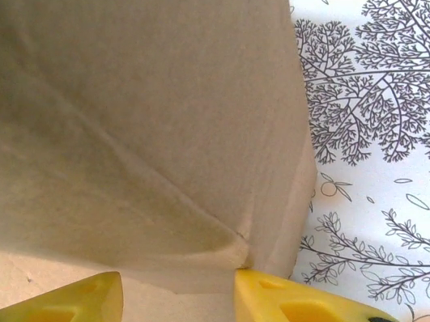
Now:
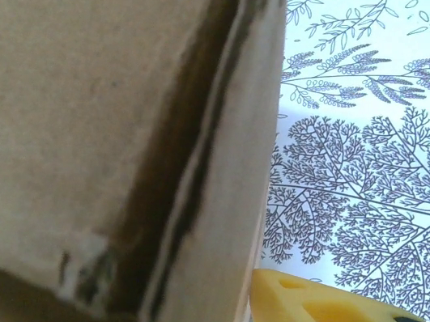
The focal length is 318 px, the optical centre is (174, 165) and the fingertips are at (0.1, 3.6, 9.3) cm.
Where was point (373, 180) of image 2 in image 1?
out of view
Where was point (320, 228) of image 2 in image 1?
[408, 117]
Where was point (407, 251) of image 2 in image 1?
out of view
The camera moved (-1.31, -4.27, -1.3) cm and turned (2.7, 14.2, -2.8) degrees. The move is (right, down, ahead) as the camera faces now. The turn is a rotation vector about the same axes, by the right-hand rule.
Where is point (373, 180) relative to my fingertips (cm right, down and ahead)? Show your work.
In image 1: out of view, so can't triangulate
Depth ≈ 16.2 cm
Right of the camera ≈ 10.3 cm
Down from the camera ≈ 0.7 cm
From the fingertips = (right, down, depth) - fingertips = (10.3, 0.7, 16.2) - (0.1, 3.6, 9.3) = (10.2, -2.9, 6.9) cm
Between the fingers? no
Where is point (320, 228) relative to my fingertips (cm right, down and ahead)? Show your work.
In image 1: (408, 117)
Lens distortion: small
With the camera's turn undone = (408, 117) rotated by (-2.7, -14.2, 2.8) degrees = (304, 146)
Disparity in y = 146 - 228 = -82 px
Pixels from centre = 146 - 165 = -19 px
Depth = (focal length · move down - pixels from centre · move ahead) / disparity = (318 · (-4.27) - (-19) · (-1.3)) / (-82) = (-1357.86 - 24.7) / (-82) = -1382.56 / (-82) = 16.9 cm
Right of the camera = (x - centre x) · depth / focal length = (320 - 174) · 16.9 / 318 = 7.8 cm
Down from the camera = (y - centre y) · depth / focal length = (228 - 165) · 16.9 / 318 = 3.3 cm
From the fingertips = (right, down, depth) - fingertips = (7.8, 3.3, 16.9) - (0.1, 3.6, 9.3) = (7.7, -0.3, 7.6) cm
Between the fingers? no
